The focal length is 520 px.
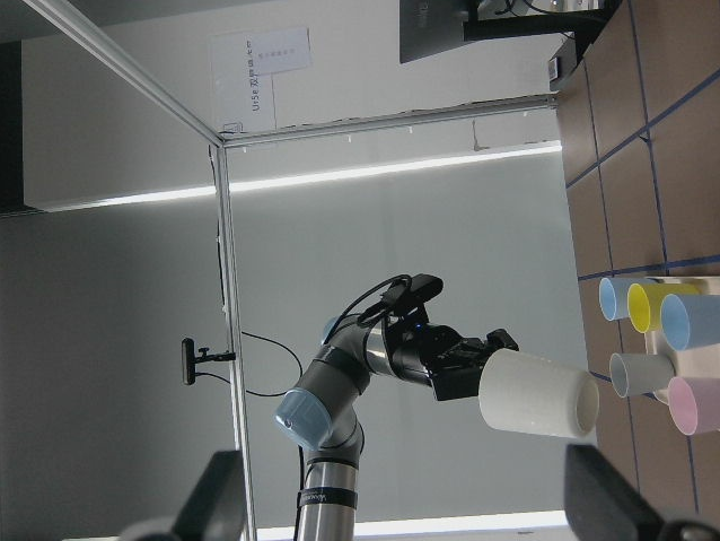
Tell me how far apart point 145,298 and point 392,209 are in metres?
1.24

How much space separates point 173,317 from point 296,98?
120.4 cm

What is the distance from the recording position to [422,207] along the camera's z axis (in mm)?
2321

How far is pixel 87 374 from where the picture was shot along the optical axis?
2.50 metres

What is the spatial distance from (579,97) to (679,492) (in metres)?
0.83

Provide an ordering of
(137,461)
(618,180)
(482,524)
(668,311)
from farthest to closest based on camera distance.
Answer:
(137,461), (482,524), (618,180), (668,311)

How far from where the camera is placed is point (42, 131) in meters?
2.61

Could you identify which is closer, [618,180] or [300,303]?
[618,180]

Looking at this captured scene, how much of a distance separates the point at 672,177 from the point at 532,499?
5.367ft

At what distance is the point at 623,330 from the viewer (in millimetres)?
1079

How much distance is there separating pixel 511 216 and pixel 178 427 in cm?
178.2

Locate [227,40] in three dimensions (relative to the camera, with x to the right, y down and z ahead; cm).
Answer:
(-66.4, -115.4, 261.2)

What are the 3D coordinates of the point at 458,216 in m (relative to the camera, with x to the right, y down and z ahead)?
(0.435, -0.239, 2.294)

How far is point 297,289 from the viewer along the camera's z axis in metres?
2.38

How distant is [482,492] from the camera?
209.1 cm

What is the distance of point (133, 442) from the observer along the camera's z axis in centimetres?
244.8

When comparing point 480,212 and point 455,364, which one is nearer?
point 455,364

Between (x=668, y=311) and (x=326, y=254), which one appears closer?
(x=668, y=311)

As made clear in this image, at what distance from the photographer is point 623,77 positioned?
946mm

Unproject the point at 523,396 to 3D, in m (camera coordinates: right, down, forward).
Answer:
(0.155, 0.120, 0.495)

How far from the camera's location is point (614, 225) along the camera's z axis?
1.07 meters

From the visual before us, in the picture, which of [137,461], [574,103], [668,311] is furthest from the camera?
[137,461]

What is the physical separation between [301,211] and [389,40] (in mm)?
933
